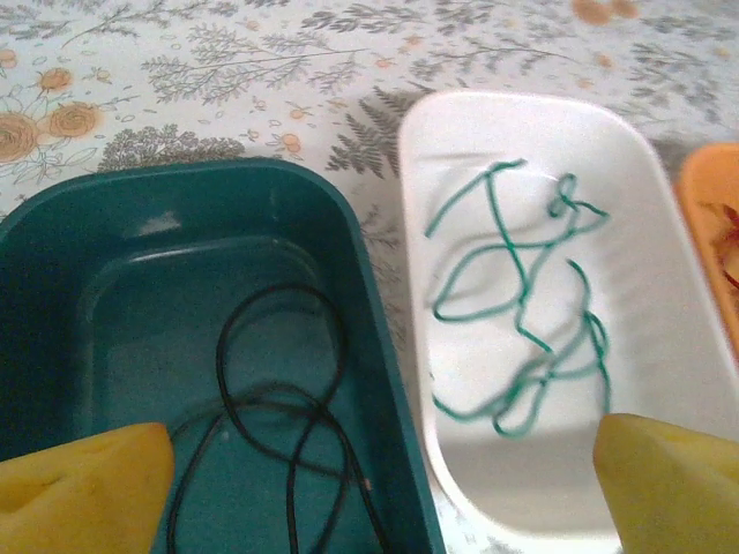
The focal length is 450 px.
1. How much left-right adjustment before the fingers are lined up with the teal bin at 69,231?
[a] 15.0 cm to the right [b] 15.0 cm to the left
[b] 15.0 cm to the left
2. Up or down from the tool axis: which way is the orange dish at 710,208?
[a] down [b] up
[a] down
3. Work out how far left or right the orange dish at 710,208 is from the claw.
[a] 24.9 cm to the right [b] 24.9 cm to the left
[a] 24.9 cm to the right
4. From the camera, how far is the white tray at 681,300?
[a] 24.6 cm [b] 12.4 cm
[a] 24.6 cm
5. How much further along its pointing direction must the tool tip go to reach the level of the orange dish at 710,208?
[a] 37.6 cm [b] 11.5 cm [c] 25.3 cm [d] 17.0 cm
[c] 25.3 cm
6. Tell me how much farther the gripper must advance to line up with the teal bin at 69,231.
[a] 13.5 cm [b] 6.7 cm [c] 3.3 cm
[a] 13.5 cm
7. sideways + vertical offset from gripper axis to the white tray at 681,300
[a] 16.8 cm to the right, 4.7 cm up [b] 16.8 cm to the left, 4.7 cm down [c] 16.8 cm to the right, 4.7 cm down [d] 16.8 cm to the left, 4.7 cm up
[c] 16.8 cm to the right, 4.7 cm down
